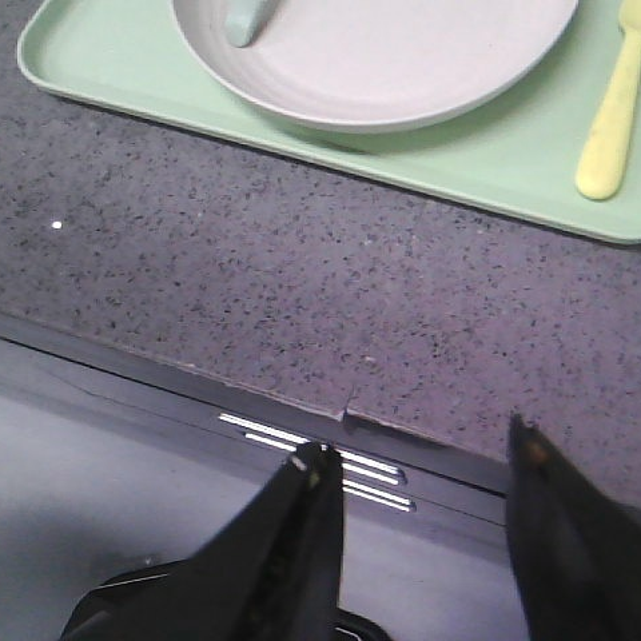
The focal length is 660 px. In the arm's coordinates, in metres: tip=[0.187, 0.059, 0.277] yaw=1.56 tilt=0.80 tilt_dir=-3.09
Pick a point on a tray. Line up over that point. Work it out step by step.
Tray: at (114, 54)
Going straight down, the gripper lands at: (464, 597)
Gap right in the image ≈ -0.180 m
Gap up in the image ≈ 0.269 m
Image right, in the arm's axes = (cos(yaw), sin(yaw)) = (cos(1.56), sin(1.56)) = (0.011, 1.000)
Image up, in the arm's axes = (-sin(yaw), cos(yaw)) = (-1.000, 0.011)
Move = gap right * image right + gap up * image up = -0.180 * (0.011, 1.000) + 0.269 * (-1.000, 0.011) = (-0.271, -0.177) m
Goal = tip + move = (0.187, 0.059) + (-0.271, -0.177) = (-0.084, -0.118) m
Distance to move = sqrt((-0.271)^2 + (-0.177)^2) = 0.324 m
Lined up to begin with (within 0.02 m)? 0.324 >= 0.02, so no
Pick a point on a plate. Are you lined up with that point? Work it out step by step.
Plate: at (337, 66)
Going straight down, the gripper lands at: (464, 597)
Gap right in the image ≈ -0.052 m
Gap up in the image ≈ 0.252 m
Image right, in the arm's axes = (cos(yaw), sin(yaw)) = (cos(1.56), sin(1.56)) = (0.011, 1.000)
Image up, in the arm's axes = (-sin(yaw), cos(yaw)) = (-1.000, 0.011)
Move = gap right * image right + gap up * image up = -0.052 * (0.011, 1.000) + 0.252 * (-1.000, 0.011) = (-0.253, -0.049) m
Goal = tip + move = (0.187, 0.059) + (-0.253, -0.049) = (-0.066, 0.010) m
Distance to move = sqrt((-0.253)^2 + (-0.049)^2) = 0.258 m
Lined up (within 0.02 m)? 0.258 >= 0.02, so no
